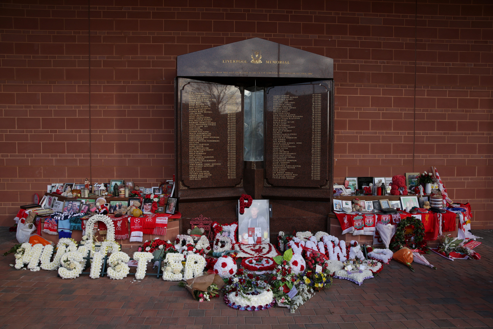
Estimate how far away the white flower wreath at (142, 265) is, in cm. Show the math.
Edges: (142, 251), (142, 279)
Actual size ≈ 36.8 cm
Apparent size = 279 - 251 = 28 px
Focal length ≈ 280 px
Depth = focal length * actual size / apparent size = 280 * 36.8 / 28 = 368.0 cm
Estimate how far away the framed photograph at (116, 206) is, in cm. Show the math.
Edges: (109, 207), (126, 207)
Actual size ≈ 32.2 cm
Apparent size = 126 - 109 = 17 px
Depth = focal length * actual size / apparent size = 280 * 32.2 / 17 = 530.4 cm
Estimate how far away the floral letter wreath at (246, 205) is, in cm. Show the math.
Edges: (245, 194), (241, 214)
Actual size ≈ 37.6 cm
Apparent size = sqrt((245 - 241)^2 + (214 - 194)^2) = 20 px
Depth = focal length * actual size / apparent size = 280 * 37.6 / 20 = 526.4 cm
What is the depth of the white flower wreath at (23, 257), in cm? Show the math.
Edges: (24, 242), (20, 268)
Actual size ≈ 37.9 cm
Apparent size = sqrt((24 - 20)^2 + (268 - 242)^2) = 26 px
Depth = focal length * actual size / apparent size = 280 * 37.9 / 26 = 408.2 cm
